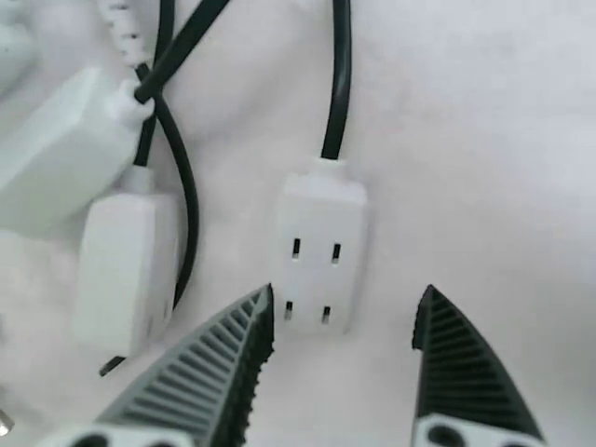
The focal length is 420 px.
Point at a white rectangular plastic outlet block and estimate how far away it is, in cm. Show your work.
Location: (75, 144)
Edge pixels: (32, 115), (101, 192)
Size in the image = √((101 − 32)² + (192 − 115)²) = 103 px
Physical size ≈ 2.8 cm
Depth = focal length × physical size ÷ size in the image = 420 × 2.8 ÷ 103 = 11.4 cm
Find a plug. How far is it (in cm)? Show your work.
Location: (319, 233)
Edge pixels: (312, 332), (326, 159)
Size in the image = √((326 − 312)² + (332 − 159)²) = 174 px
Physical size ≈ 5.8 cm
Depth = focal length × physical size ÷ size in the image = 420 × 5.8 ÷ 174 = 14.0 cm
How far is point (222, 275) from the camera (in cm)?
15.6
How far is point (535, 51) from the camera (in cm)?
12.5
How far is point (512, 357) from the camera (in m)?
0.16
